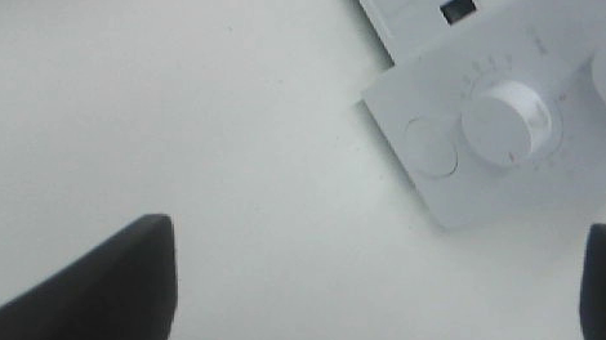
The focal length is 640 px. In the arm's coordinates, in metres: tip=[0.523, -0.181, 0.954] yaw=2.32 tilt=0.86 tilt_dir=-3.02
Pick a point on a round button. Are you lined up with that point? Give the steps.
Round button: at (507, 121)
Spot straight below the gripper: (117, 304)
Gap right in the picture ≈ 0.125 m
Gap up in the picture ≈ 0.075 m
Picture right, in the arm's axes = (cos(yaw), sin(yaw)) = (cos(2.32), sin(2.32)) = (-0.681, 0.732)
Picture up, in the arm's axes = (-sin(yaw), cos(yaw)) = (-0.732, -0.681)
Move = gap right * picture right + gap up * picture up = 0.125 * (-0.681, 0.732) + 0.075 * (-0.732, -0.681) = (-0.140, 0.040) m
Goal = tip + move = (0.523, -0.181) + (-0.140, 0.040) = (0.383, -0.141) m
Distance to move = sqrt((-0.140)^2 + 0.040^2) = 0.146 m
Lined up (within 0.02 m)? 0.146 >= 0.02, so no
